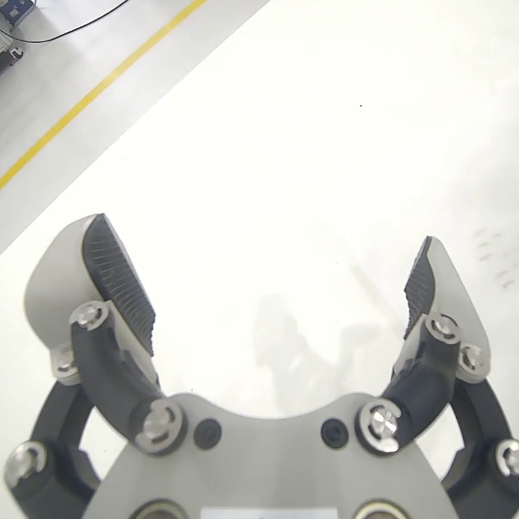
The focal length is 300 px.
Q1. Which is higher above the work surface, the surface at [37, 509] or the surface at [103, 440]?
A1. The surface at [37, 509].

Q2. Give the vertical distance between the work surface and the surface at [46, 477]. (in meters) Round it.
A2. 0.17 meters.

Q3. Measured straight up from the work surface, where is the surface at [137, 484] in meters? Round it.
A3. 0.17 meters.

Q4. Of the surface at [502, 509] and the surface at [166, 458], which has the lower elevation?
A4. The surface at [502, 509].

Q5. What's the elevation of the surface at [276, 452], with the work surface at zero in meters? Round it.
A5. 0.16 meters.

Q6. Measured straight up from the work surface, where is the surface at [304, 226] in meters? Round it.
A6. 0.00 meters.

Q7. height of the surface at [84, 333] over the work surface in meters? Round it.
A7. 0.17 meters.

